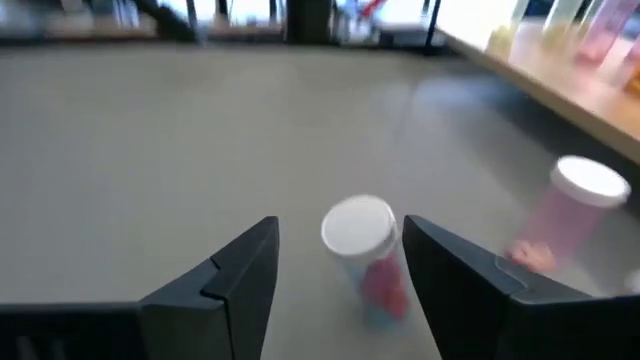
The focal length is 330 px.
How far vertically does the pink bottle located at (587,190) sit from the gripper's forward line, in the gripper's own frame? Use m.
up by 0.003 m

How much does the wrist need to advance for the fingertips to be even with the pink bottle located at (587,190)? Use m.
0.032 m

